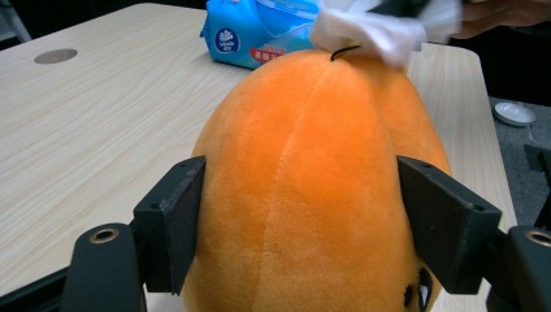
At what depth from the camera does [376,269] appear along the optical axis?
7.3 cm

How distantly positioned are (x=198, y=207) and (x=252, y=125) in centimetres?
2.9

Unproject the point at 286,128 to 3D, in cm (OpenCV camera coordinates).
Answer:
(0.3, -0.8, 8.1)

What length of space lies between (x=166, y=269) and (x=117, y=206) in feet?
0.488

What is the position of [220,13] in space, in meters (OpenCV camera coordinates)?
(-0.061, -0.158, 0.311)

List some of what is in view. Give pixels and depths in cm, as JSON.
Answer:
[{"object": "toy", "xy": [304, 181], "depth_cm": 7.4}]

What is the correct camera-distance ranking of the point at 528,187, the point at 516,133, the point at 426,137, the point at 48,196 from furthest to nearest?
the point at 516,133
the point at 528,187
the point at 48,196
the point at 426,137

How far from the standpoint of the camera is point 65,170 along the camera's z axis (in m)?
0.217

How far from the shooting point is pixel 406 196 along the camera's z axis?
0.085 m

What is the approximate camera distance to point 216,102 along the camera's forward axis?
287mm

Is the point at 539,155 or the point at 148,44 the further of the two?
the point at 539,155

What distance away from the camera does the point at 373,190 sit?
0.253ft

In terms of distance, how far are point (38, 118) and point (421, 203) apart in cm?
33.0

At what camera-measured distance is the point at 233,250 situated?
2.94 inches

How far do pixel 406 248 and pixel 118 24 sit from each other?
0.538 m

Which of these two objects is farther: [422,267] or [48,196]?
[48,196]

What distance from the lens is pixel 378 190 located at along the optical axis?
0.078 meters

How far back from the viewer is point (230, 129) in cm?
8.8
